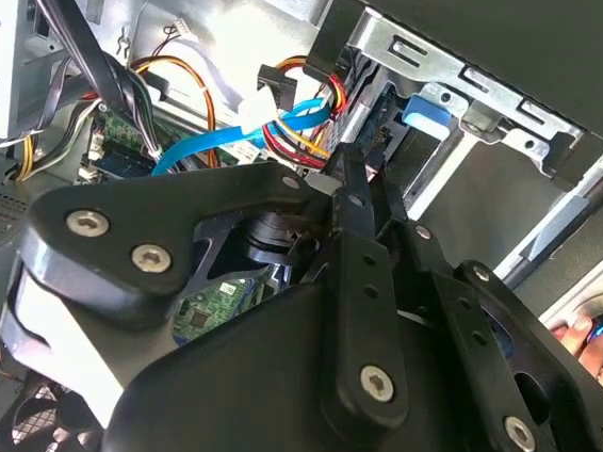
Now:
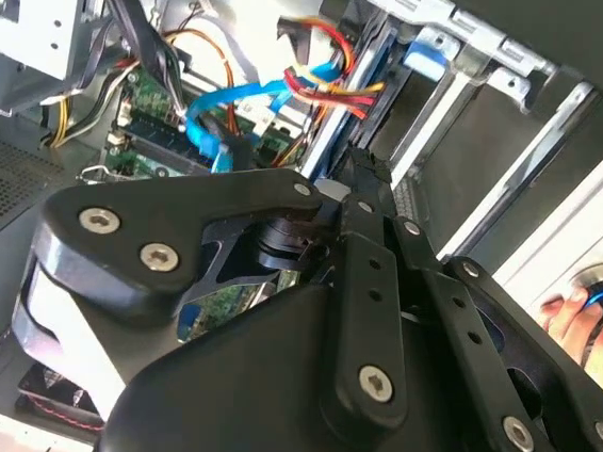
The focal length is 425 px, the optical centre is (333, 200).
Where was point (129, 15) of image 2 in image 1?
[83, 57]
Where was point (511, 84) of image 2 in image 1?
[529, 145]
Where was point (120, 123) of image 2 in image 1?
[92, 157]
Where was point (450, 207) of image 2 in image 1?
[452, 252]
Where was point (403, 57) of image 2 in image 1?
[401, 112]
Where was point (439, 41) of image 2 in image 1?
[446, 96]
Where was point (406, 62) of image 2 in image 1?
[404, 118]
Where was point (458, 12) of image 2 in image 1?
[468, 71]
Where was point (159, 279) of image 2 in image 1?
on the gripper
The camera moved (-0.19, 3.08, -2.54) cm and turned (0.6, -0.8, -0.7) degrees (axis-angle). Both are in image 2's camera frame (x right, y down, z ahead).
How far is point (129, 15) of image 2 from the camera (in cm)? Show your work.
Match in image 1: (83, 57)
Lens distortion: small
Corrected for the turn = (83, 57) rotated by (-0.6, 0.8, 0.7) degrees = (93, 60)
Disparity in y = 60 - 15 = 45 px
Pixels from centre = 60 - 200 = -140 px
Depth = (focal length * move down - pixels from centre * move ahead) / disparity = (425 * 3.08 - (-140) * (-2.54)) / 45 = (1309 - 355.6) / 45 = 953.4 / 45 = 21.2 cm
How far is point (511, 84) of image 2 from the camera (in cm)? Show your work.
Match in image 1: (529, 145)
Lens distortion: small
Corrected for the turn = (529, 145) rotated by (-0.6, 0.8, 0.7) degrees = (537, 152)
Disparity in y = 152 - 84 = 68 px
Pixels from centre = 152 - 200 = -48 px
Depth = (focal length * move down - pixels from centre * move ahead) / disparity = (425 * 3.08 - (-48) * (-2.54)) / 68 = (1309 - 121.92) / 68 = 1187.08 / 68 = 17.5 cm
